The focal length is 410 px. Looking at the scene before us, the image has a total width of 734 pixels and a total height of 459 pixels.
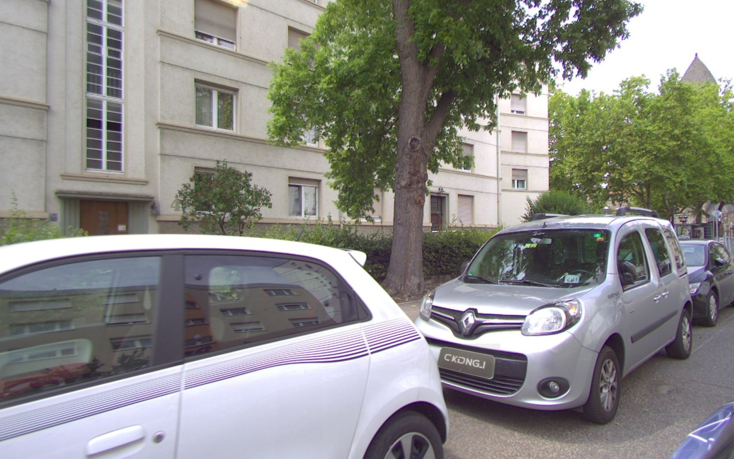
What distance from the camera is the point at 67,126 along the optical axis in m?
12.3

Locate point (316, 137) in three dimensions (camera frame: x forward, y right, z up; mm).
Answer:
(9254, -1138, 1976)

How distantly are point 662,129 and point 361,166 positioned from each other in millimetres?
40234

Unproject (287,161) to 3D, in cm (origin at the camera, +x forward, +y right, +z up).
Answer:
(1681, -323, 263)

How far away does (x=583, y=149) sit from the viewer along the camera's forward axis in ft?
134

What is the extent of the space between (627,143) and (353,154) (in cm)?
3636

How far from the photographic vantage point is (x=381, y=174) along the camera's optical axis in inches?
472

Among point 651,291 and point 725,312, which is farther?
point 725,312

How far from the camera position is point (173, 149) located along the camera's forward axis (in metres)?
14.0

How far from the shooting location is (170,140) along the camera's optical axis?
45.9 feet

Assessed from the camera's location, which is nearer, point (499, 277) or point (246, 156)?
point (499, 277)

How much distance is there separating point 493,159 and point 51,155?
884 inches

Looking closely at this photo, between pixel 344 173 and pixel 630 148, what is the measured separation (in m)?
37.0

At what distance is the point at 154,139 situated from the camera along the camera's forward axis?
45.2ft

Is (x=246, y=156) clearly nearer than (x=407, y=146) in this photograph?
No

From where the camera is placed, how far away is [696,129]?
38.6m

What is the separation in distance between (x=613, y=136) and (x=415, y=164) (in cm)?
3710

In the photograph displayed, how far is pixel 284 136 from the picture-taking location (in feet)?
33.0

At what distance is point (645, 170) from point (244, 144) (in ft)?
124

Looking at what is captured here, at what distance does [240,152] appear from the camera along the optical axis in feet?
51.0

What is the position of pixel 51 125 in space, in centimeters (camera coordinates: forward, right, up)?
(1204, -913, 290)

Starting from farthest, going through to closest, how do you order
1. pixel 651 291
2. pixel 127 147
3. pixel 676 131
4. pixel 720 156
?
pixel 720 156 → pixel 676 131 → pixel 127 147 → pixel 651 291

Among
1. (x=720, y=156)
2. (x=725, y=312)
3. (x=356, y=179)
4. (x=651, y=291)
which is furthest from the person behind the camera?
(x=720, y=156)
